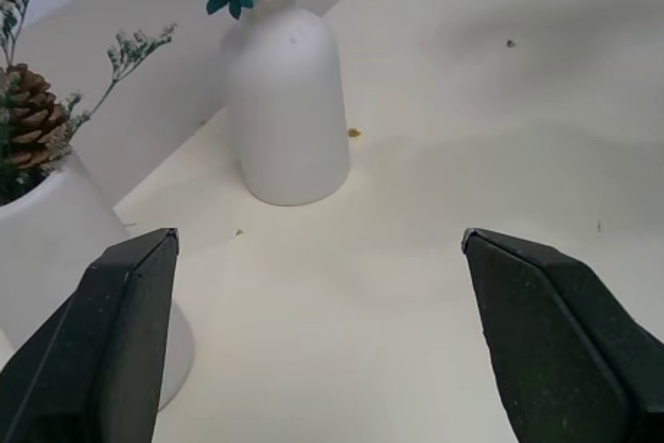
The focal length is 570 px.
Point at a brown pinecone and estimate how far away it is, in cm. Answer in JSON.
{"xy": [38, 119], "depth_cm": 20.0}
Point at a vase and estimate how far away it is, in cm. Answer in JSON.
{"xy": [282, 61], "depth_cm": 31.4}
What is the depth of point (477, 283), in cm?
10.1
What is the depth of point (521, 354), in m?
0.08
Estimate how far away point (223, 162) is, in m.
0.43
